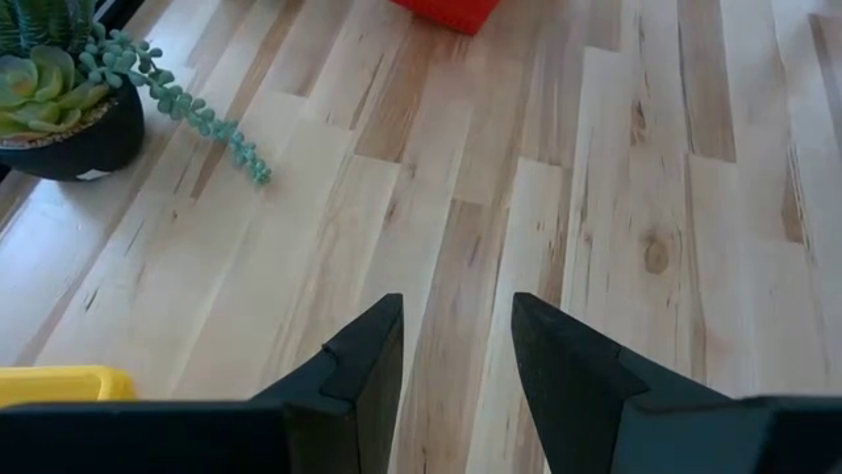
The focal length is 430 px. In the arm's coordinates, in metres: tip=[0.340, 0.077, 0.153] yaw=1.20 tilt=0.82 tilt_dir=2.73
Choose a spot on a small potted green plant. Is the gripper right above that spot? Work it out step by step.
Small potted green plant: pixel (76, 66)
Where the gripper would land: (431, 397)
Error right in the image ≈ -0.224 m
Error up in the image ≈ 0.185 m
Image right, in the arm's axes = (cos(yaw), sin(yaw)) = (cos(1.20), sin(1.20)) = (0.362, 0.932)
Image up, in the arm's axes = (-sin(yaw), cos(yaw)) = (-0.932, 0.362)
Move = error right × image right + error up × image up = -0.224 × (0.362, 0.932) + 0.185 × (-0.932, 0.362) = (-0.254, -0.142) m
New position = tip + move = (0.340, 0.077) + (-0.254, -0.142) = (0.086, -0.065) m
Distance to move = √((-0.254)² + (-0.142)²) = 0.291 m
Lined up (within 0.02 m)? 0.291 ≥ 0.02, so no
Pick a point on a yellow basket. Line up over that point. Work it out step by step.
Yellow basket: pixel (86, 382)
Where the gripper would land: (431, 397)
Error right in the image ≈ -0.158 m
Error up in the image ≈ -0.004 m
Image right, in the arm's axes = (cos(yaw), sin(yaw)) = (cos(1.20), sin(1.20)) = (0.362, 0.932)
Image up, in the arm's axes = (-sin(yaw), cos(yaw)) = (-0.932, 0.362)
Move = error right × image right + error up × image up = -0.158 × (0.362, 0.932) + (-0.004) × (-0.932, 0.362) = (-0.053, -0.149) m
New position = tip + move = (0.340, 0.077) + (-0.053, -0.149) = (0.287, -0.072) m
Distance to move = √((-0.053)² + (-0.149)²) = 0.158 m
Lined up to begin with (within 0.02 m)? 0.158 ≥ 0.02, so no
